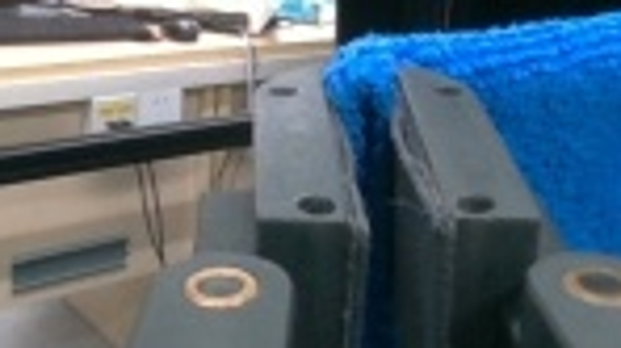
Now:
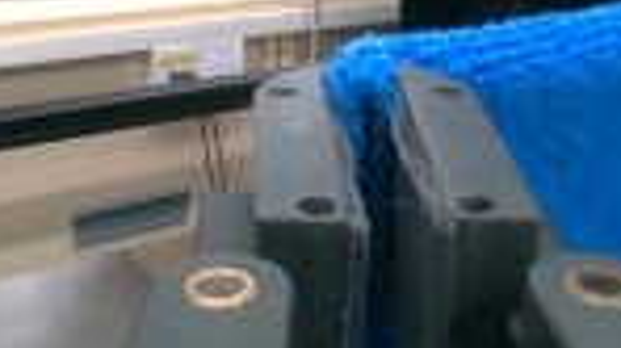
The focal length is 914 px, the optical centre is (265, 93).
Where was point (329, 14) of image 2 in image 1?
[266, 65]
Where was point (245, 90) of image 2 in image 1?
[177, 138]
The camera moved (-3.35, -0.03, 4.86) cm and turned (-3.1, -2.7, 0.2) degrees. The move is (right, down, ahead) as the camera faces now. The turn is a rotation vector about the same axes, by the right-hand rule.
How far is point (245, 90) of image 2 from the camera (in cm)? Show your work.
In image 1: (177, 138)
Lens distortion: small
With the camera's turn undone = (177, 138) rotated by (3.1, 2.7, -0.2) degrees = (220, 89)
Parallax in x = 220 - 245 = -25 px
Pixels from centre = 220 - 265 = -45 px
Depth = (focal length * move right - pixels from centre * move ahead) / parallax = (914 * (-3.35) - (-45) * 4.86) / (-25) = (-3061.9 - (-218.7)) / (-25) = -2843.2 / (-25) = 113.7 cm
